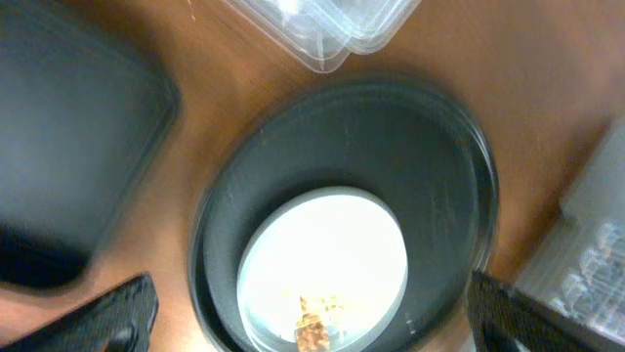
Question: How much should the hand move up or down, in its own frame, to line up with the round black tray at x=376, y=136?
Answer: Down 3.5 centimeters

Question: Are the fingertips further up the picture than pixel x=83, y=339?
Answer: Yes

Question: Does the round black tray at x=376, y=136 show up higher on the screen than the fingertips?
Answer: Yes

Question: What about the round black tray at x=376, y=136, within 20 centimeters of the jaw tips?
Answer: No

